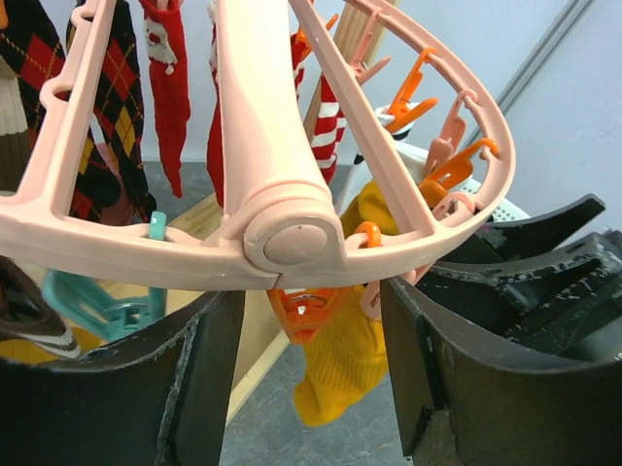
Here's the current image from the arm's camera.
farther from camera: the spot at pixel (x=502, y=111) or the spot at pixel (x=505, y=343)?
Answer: spot at pixel (x=502, y=111)
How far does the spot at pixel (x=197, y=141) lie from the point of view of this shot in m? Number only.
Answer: 0.702
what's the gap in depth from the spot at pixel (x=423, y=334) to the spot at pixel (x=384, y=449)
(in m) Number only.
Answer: 0.392
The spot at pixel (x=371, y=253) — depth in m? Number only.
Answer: 0.120
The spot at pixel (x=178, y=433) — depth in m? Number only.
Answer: 0.076
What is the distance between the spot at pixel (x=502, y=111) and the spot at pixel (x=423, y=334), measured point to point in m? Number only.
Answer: 0.917
